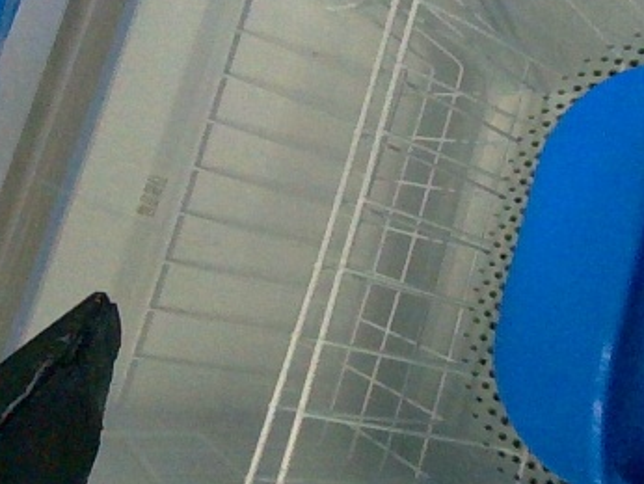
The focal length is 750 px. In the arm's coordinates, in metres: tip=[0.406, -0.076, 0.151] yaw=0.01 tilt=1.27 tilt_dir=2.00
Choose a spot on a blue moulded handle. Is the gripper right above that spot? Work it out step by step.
Blue moulded handle: at (626, 287)
Going straight down, the gripper lands at: (559, 366)
Error right in the picture ~ 0.014 m
Error up in the picture ~ 0.009 m
Picture right, in the arm's axes = (cos(yaw), sin(yaw)) = (cos(0.01), sin(0.01)) = (1.000, 0.010)
Picture up, in the arm's axes = (-sin(yaw), cos(yaw)) = (-0.010, 1.000)
Move = error right * picture right + error up * picture up = 0.014 * (1.000, 0.010) + 0.009 * (-0.010, 1.000) = (0.014, 0.009) m
Goal = tip + move = (0.406, -0.076) + (0.014, 0.009) = (0.420, -0.067) m
Distance to move = sqrt(0.014**2 + 0.009**2) = 0.017 m
Lined up (within 0.02 m)? 0.017 < 0.02, so yes
